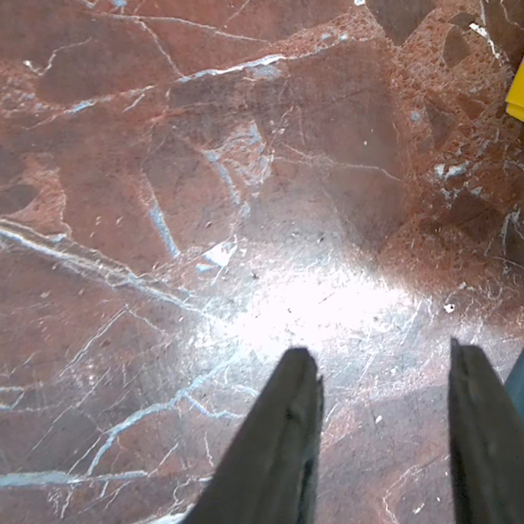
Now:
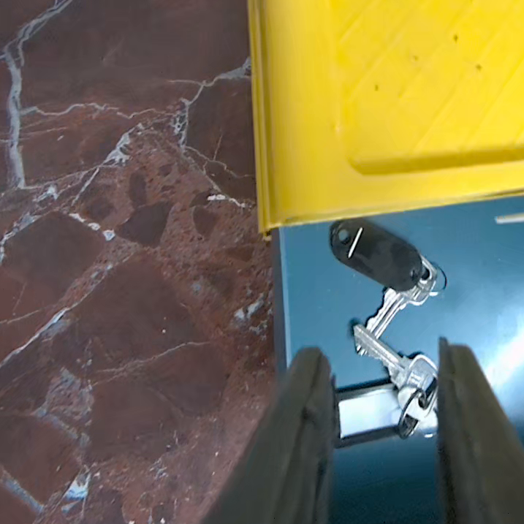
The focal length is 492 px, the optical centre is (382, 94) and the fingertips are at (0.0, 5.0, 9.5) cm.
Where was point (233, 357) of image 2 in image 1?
[413, 209]
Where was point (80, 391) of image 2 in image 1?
[260, 156]
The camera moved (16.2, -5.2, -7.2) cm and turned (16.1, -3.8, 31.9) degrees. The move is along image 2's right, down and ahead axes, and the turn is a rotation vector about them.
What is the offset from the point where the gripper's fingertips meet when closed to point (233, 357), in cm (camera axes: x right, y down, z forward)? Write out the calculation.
Same point in image 1: (413, 209)
Lens distortion: small
Corrected for the turn = (413, 209) rotated by (-16.1, 3.8, -31.9) degrees = (553, 315)
Shift in x = 553 - 233 = 320 px
Pixels from centre = 553 - 382 = 171 px
Depth = (focal length * move right - pixels from centre * move ahead) / shift = (492 * 16.2 - 171 * (-7.2)) / 320 = (7970.4 - (-1231.2)) / 320 = 9201.6 / 320 = 28.8 cm
Right of the camera ≈ -8.7 cm
Down from the camera ≈ 14.4 cm
Offset = (right, down, depth) - fingertips = (-8.7, 14.4, 28.8) - (0.0, 5.0, 9.5) = (-8.7, 9.4, 19.3) cm
Between the fingers? no
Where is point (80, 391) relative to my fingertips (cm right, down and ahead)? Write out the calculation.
Same point in image 1: (260, 156)
Lens distortion: small
Corrected for the turn = (260, 156) rotated by (-16.1, 3.8, -31.9) degrees = (378, 350)
Shift in x = 378 - 80 = 298 px
Pixels from centre = 378 - 382 = -4 px
Depth = (focal length * move right - pixels from centre * move ahead) / shift = (492 * 16.2 - (-4) * (-7.2)) / 298 = (7970.4 - 28.8) / 298 = 7941.6 / 298 = 26.6 cm
Right of the camera ≈ -16.4 cm
Down from the camera ≈ 15.1 cm
Offset = (right, down, depth) - fingertips = (-16.4, 15.1, 26.6) - (0.0, 5.0, 9.5) = (-16.4, 10.1, 17.1) cm
Between the fingers? no
